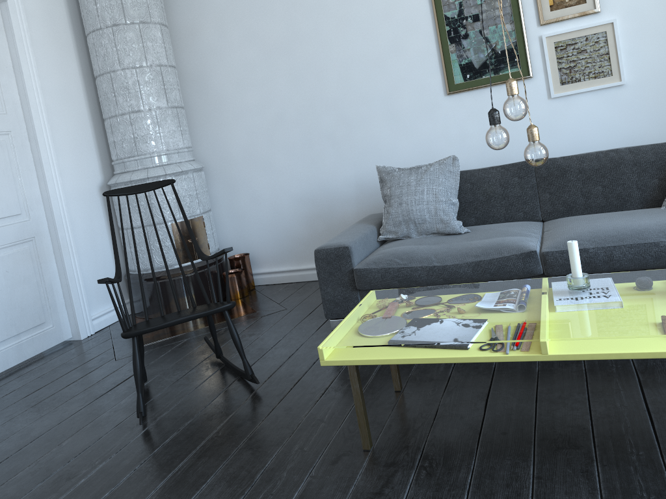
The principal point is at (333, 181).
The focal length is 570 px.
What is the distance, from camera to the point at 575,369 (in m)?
2.25

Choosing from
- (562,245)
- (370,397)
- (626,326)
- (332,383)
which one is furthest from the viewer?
(626,326)

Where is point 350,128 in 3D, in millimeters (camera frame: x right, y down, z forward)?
(131, -385, 4207)

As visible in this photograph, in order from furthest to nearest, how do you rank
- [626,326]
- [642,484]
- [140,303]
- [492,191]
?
[626,326], [140,303], [492,191], [642,484]

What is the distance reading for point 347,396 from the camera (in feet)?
7.80

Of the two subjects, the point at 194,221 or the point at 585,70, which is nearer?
the point at 585,70

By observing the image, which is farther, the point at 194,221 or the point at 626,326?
the point at 626,326

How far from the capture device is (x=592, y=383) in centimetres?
212

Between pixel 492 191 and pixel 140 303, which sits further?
pixel 140 303

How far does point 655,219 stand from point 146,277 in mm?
3272

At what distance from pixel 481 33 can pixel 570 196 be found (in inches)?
48.5

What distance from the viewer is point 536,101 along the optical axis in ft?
12.2

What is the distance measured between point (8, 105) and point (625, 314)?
32.4 ft

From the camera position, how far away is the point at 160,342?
11.8 ft

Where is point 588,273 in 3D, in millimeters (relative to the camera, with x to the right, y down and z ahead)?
(1186, 426, 2654)

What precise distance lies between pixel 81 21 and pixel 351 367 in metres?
3.72

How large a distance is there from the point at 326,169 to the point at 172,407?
2169 mm

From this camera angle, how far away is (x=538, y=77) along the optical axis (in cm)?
371

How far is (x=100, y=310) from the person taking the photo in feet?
13.8

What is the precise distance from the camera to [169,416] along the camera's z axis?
2.50 meters

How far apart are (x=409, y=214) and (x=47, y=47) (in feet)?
9.30

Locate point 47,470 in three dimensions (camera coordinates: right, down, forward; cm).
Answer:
(-110, 112, 221)

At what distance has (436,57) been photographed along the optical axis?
12.9ft
